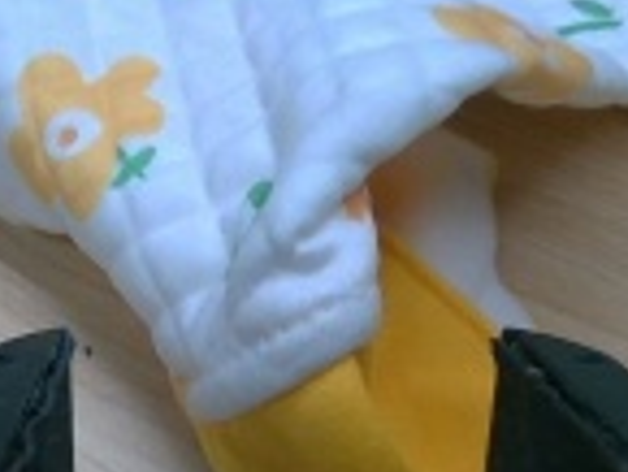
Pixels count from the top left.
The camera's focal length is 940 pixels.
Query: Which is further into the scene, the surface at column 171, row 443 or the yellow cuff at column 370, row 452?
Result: the surface at column 171, row 443
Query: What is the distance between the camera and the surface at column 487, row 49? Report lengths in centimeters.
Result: 13.6 cm
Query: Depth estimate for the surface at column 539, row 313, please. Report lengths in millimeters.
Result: 172 mm
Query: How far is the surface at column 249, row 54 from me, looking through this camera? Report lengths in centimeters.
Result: 14.4 cm
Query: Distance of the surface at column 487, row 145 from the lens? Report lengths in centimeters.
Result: 20.0 cm
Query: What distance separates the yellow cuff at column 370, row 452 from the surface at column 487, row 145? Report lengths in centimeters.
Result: 11.0 cm
